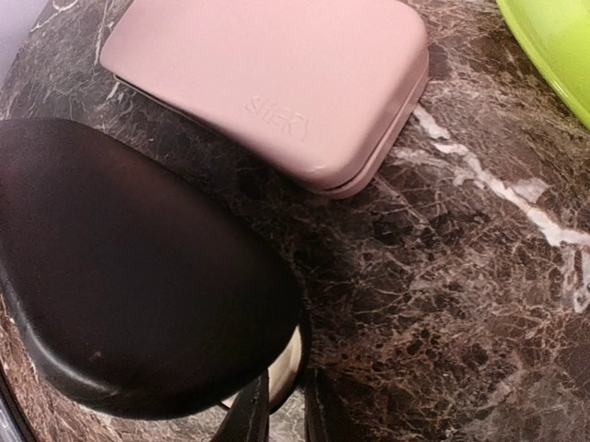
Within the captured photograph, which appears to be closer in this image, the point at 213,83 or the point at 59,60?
the point at 213,83

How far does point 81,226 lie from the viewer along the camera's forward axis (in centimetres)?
7.6

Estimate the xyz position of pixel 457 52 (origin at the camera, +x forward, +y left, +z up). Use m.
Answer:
(0.098, -0.067, 0.066)

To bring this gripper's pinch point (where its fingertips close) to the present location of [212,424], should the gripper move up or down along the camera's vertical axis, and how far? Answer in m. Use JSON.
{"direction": "down", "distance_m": 0.037}

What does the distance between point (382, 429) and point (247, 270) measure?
76mm

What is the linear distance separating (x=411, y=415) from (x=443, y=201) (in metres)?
0.074

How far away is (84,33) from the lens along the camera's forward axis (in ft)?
0.724

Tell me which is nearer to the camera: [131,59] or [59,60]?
[131,59]

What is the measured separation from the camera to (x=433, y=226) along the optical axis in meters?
0.096

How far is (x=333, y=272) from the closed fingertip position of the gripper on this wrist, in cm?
4.0

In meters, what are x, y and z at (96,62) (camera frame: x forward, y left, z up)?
(0.196, 0.149, 0.125)

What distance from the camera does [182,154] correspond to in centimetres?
14.1

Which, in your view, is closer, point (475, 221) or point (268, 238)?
point (475, 221)

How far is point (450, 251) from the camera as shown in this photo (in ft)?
0.305

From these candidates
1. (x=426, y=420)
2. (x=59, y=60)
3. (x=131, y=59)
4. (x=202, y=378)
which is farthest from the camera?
(x=59, y=60)

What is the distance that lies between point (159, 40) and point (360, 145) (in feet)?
0.336

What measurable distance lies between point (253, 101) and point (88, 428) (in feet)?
0.719

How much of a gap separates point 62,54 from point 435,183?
34.8 centimetres

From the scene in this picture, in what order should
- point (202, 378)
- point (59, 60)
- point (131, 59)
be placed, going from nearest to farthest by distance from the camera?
point (202, 378) → point (131, 59) → point (59, 60)

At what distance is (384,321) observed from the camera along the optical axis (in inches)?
3.85

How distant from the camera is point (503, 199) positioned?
8.8 cm

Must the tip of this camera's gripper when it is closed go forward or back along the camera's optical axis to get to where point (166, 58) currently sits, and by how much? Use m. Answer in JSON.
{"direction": "forward", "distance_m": 0.018}

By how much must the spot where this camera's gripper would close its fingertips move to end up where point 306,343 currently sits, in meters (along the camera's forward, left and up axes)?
(0.005, -0.006, 0.012)

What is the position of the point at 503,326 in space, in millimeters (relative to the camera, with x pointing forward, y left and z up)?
(82, -71, -34)

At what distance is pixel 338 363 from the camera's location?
3.99 inches

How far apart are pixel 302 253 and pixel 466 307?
0.195 ft

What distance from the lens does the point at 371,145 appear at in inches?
3.24
